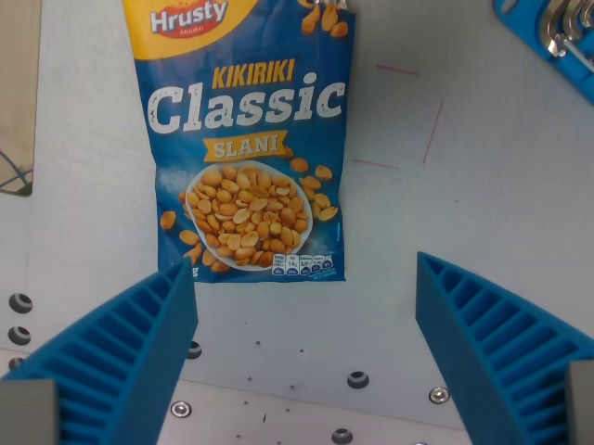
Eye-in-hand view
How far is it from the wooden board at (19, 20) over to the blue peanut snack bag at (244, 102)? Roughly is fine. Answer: About 15 cm.
